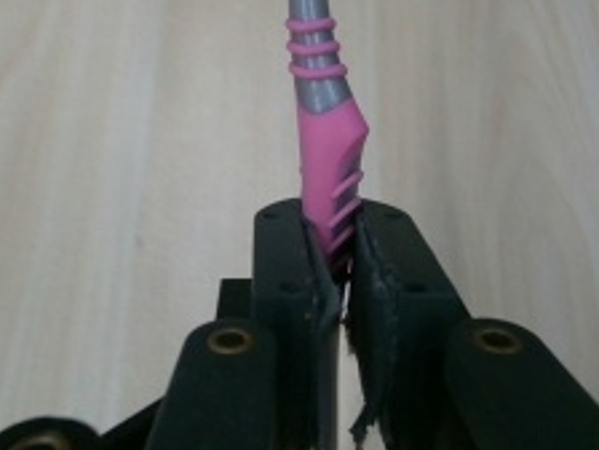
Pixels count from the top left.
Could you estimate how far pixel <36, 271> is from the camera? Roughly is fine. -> 192 mm
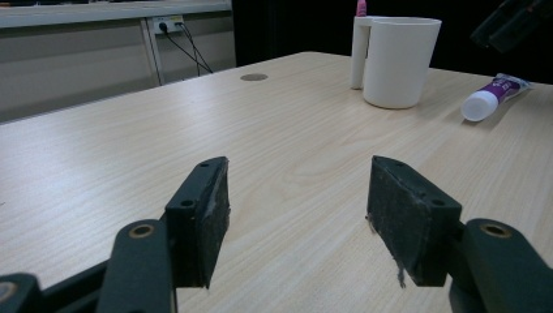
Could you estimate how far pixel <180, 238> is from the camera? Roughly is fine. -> 71 mm
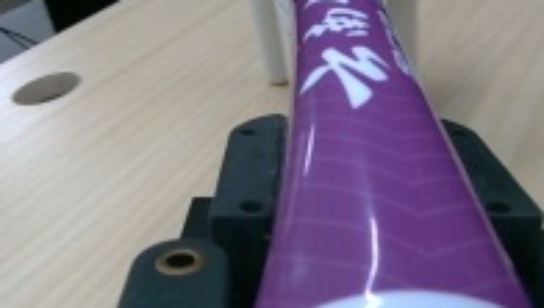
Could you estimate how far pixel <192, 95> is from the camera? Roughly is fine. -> 394 mm
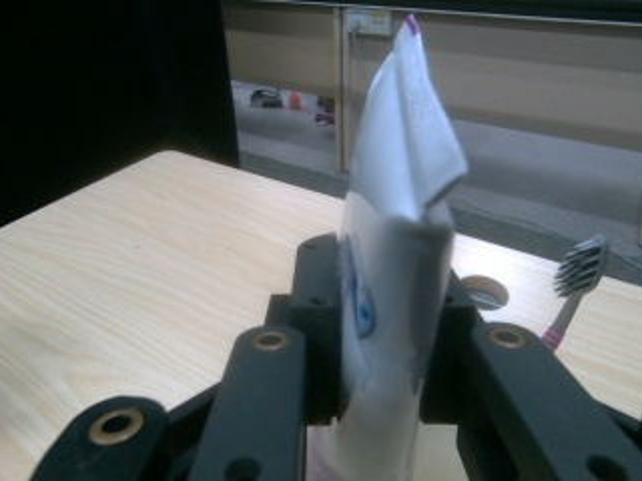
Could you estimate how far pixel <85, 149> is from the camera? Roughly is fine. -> 1420 mm
